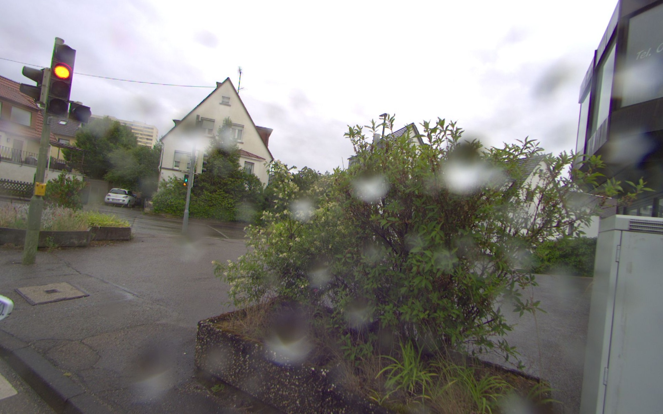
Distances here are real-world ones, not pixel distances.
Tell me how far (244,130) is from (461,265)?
91.7 ft

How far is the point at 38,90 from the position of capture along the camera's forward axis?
542cm

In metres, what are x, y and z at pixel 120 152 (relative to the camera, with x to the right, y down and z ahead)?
(-19.23, -5.58, 30.89)

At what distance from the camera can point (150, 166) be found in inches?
1218

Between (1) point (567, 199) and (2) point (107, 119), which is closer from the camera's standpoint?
(1) point (567, 199)

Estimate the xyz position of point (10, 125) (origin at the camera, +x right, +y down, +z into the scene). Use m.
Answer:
(-25.29, -6.84, 26.71)

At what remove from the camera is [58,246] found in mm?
6650

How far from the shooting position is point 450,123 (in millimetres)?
2188

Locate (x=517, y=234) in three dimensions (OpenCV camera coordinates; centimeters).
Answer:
(137, 13, 254)

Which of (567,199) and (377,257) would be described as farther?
(377,257)

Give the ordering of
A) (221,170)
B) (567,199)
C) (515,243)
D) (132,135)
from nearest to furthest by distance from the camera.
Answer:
1. (567,199)
2. (515,243)
3. (221,170)
4. (132,135)

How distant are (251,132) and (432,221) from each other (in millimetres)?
27490

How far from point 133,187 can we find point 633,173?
33.0 m

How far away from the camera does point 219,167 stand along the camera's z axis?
80.2 feet

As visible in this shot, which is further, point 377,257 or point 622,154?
point 622,154

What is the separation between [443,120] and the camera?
212 cm

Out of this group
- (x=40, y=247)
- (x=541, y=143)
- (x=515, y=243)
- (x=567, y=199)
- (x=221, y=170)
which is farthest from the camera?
(x=221, y=170)

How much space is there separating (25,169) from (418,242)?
32332mm

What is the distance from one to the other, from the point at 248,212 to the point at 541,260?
78.8 feet

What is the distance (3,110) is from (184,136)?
13965mm

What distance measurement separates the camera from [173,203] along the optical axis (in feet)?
76.9

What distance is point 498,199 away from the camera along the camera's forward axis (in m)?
1.90

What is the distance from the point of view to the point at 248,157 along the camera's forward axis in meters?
27.3
